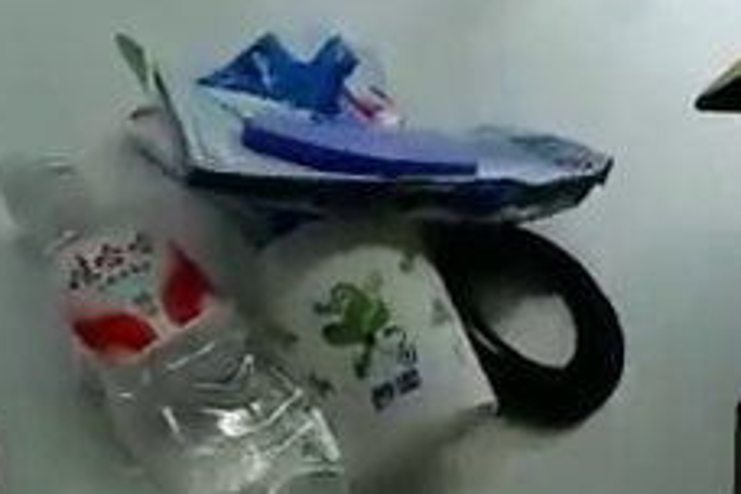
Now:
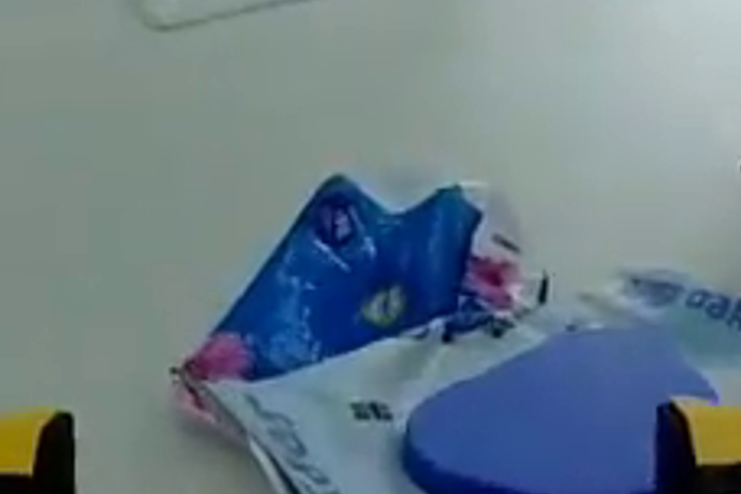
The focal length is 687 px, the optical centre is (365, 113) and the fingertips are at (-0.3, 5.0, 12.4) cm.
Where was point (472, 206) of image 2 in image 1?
[350, 52]
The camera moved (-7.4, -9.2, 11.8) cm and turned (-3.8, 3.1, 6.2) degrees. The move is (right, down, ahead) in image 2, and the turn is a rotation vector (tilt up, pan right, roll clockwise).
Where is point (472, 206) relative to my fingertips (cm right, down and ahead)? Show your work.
In image 1: (350, 52)
Lens distortion: small
Corrected for the turn = (350, 52) rotated by (3.8, -3.1, -6.2) degrees = (303, 10)
Parallax in y = 10 - 206 = -196 px
Pixels from centre = 10 - 113 = -103 px
Depth = (focal length * move down - pixels from centre * move ahead) / parallax = (687 * (-9.2) - (-103) * 11.8) / (-196) = (-6320.4 - (-1215.4)) / (-196) = -5105 / (-196) = 26.0 cm
Right of the camera = (x - centre x) * depth / focal length = (472 - 365) * 26.0 / 687 = 4.0 cm
Down from the camera = (y - centre y) * depth / focal length = (206 - 113) * 26.0 / 687 = 3.5 cm
Offset = (right, down, depth) - fingertips = (4.0, 3.5, 26.0) - (-0.3, 5.0, 12.4) = (4.3, -1.5, 13.6) cm
Between the fingers? no
